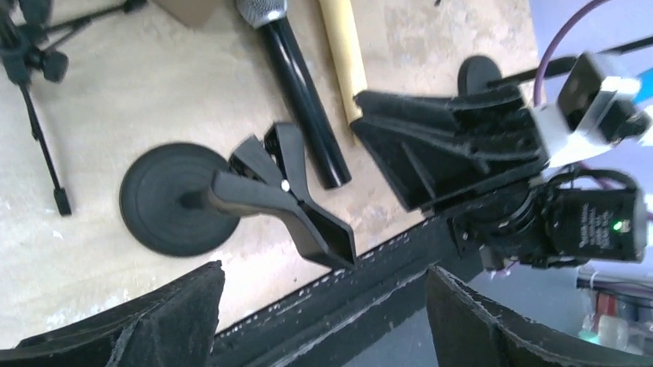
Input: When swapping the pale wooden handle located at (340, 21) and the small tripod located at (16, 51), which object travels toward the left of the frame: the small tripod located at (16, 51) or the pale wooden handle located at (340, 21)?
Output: The pale wooden handle
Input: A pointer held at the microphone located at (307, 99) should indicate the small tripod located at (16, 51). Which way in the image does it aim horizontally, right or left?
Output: Left
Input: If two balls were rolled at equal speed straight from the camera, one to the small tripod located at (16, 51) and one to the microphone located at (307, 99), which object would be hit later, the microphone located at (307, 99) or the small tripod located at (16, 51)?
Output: The microphone
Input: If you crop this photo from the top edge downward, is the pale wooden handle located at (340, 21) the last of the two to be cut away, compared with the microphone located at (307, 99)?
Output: No
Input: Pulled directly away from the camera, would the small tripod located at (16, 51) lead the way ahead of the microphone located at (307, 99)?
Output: No
